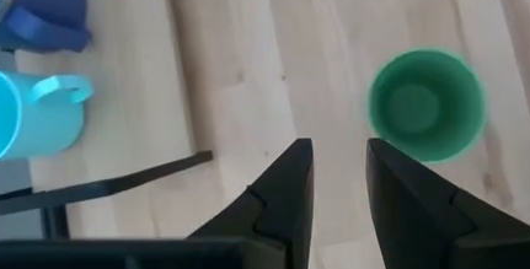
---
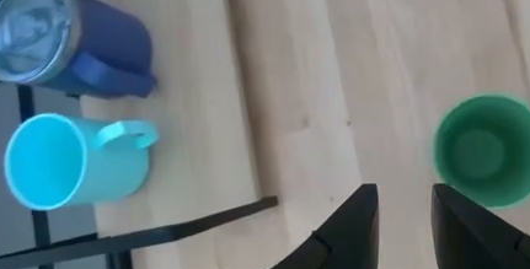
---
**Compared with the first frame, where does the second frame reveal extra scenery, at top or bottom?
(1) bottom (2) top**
(2)

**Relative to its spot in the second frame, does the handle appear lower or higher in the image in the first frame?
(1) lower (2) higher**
(2)

